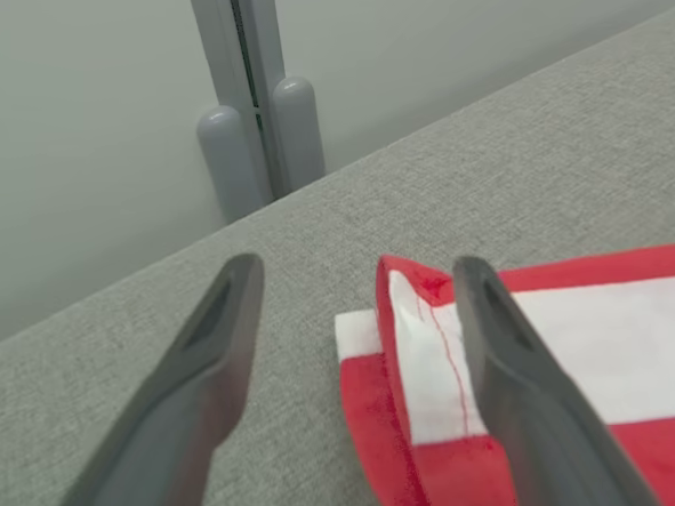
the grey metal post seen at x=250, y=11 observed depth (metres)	0.41
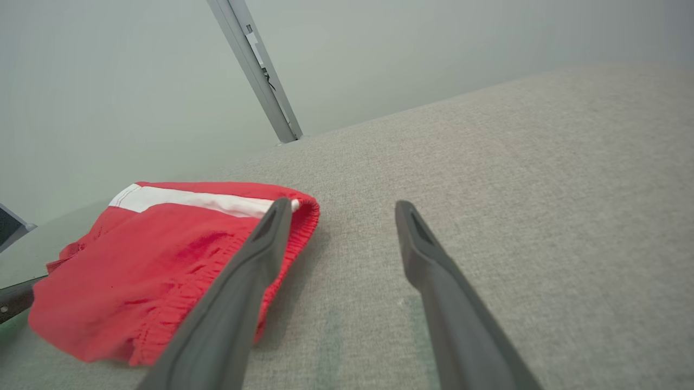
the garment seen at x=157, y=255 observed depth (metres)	0.19
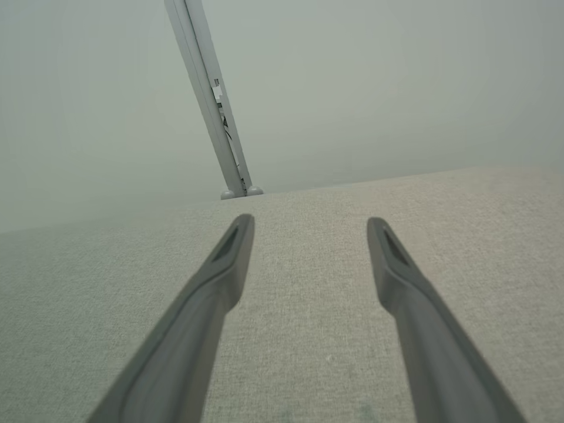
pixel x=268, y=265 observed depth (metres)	0.28
